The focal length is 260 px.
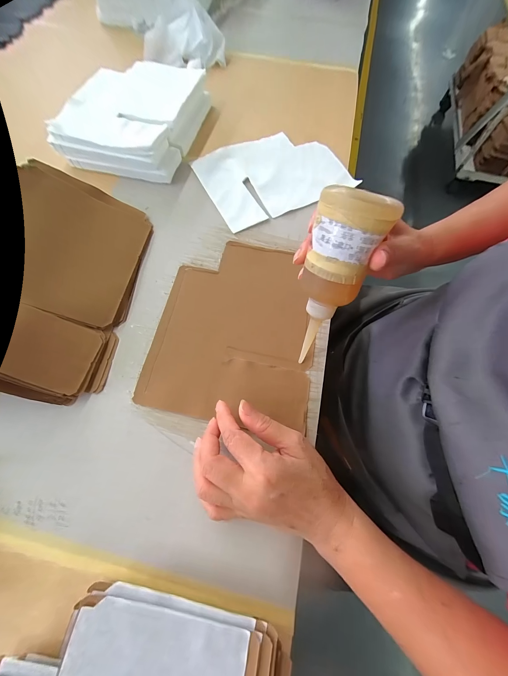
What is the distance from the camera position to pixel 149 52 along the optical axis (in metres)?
0.543

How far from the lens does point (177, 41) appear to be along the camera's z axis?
1.719ft

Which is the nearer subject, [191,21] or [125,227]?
[125,227]

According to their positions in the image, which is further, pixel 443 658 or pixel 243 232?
pixel 243 232

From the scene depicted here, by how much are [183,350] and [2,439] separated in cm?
20.3

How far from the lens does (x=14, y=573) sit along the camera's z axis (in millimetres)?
230

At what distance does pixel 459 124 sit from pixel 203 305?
6.280 ft

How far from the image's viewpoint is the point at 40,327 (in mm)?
280

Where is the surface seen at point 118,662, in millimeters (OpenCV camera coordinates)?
(-100, 239, 191)

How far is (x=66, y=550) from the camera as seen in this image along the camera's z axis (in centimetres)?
23.7

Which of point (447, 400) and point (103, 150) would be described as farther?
point (103, 150)

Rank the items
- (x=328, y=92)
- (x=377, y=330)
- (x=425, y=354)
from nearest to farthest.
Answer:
(x=425, y=354), (x=377, y=330), (x=328, y=92)

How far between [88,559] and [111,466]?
7.6 cm

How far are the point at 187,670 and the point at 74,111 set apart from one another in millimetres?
694

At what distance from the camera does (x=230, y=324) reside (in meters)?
0.326

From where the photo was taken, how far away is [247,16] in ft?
2.031

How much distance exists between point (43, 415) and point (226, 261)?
0.924 ft

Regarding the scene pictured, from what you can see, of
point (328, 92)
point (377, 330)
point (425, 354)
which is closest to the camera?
point (425, 354)

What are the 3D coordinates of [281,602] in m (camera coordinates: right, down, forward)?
(0.024, 0.232, 0.228)

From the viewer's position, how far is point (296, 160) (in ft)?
1.446

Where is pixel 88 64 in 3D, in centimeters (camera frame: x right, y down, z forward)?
(-37.1, -61.3, 57.7)

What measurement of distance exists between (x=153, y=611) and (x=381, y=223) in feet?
1.144

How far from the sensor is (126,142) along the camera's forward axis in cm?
47.0
